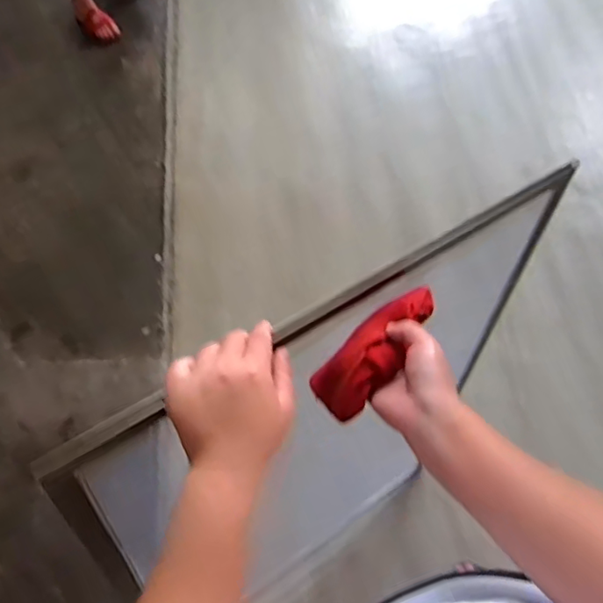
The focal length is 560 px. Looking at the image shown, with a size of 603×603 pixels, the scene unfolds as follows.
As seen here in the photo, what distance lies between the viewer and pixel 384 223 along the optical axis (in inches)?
73.08

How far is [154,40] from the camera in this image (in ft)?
7.345

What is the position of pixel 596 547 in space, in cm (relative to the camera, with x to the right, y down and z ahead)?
(21.0, 17.5, 39.9)

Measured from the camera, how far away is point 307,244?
1825 mm

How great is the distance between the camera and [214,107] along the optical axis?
2058 millimetres

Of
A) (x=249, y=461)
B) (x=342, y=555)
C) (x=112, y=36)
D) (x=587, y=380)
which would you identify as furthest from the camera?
(x=112, y=36)

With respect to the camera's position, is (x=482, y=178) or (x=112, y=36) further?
(x=112, y=36)

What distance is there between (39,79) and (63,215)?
690 mm

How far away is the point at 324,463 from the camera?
54.10 inches

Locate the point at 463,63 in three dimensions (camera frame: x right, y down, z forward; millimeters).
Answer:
(595, -872, 2073)

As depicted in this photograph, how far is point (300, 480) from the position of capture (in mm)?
1377

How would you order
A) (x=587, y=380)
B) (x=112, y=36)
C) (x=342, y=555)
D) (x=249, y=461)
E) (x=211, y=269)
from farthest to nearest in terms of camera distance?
(x=112, y=36)
(x=211, y=269)
(x=587, y=380)
(x=342, y=555)
(x=249, y=461)

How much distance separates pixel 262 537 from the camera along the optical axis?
1355 mm

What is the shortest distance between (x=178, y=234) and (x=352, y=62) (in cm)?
95.9

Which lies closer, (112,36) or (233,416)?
(233,416)

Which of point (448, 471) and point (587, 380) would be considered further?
point (587, 380)

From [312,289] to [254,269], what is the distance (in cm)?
19.2

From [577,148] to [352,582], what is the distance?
4.925 ft

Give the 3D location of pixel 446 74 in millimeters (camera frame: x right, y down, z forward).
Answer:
(521, -817, 2031)

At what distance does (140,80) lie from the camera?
211.5cm

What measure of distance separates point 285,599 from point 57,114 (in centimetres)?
179.3

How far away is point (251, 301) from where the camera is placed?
1.715m

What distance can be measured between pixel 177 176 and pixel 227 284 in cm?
45.1
